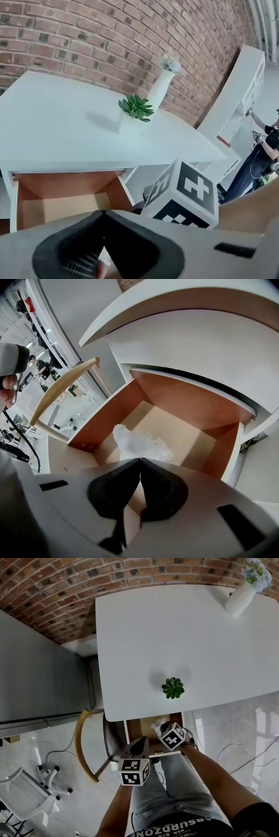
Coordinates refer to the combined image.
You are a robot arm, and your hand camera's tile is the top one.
Can you tell how far the drawer seen at (58, 206) is from the camera in cm? Format: JSON
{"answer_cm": 26.9}
Distance of the spot at (72, 156) from camera < 35 centimetres? Format: JSON
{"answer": true}
Which is closest to the camera between the spot at (99, 102) and the spot at (213, 96)? Format: JSON
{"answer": "spot at (99, 102)"}
What's the camera depth reading for the spot at (134, 135) in cm? Format: JSON
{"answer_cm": 27.5}
Say the depth of the spot at (43, 100). Answer in cm. Format: JSON
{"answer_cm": 22.6}
